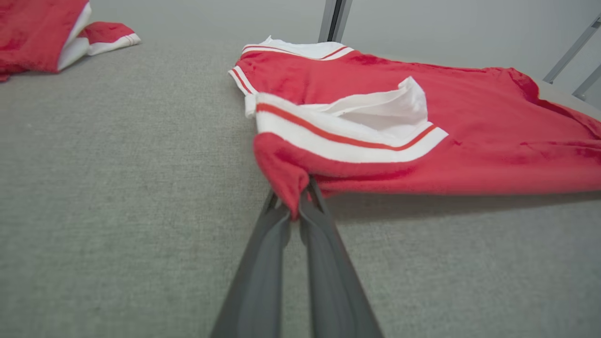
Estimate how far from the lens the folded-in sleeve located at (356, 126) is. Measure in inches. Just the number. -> 6.3
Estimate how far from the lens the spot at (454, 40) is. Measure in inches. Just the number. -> 28.2
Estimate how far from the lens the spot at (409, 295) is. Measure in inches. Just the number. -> 4.7
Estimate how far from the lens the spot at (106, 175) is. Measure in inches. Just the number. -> 5.3
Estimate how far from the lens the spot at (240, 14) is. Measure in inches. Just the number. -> 22.3
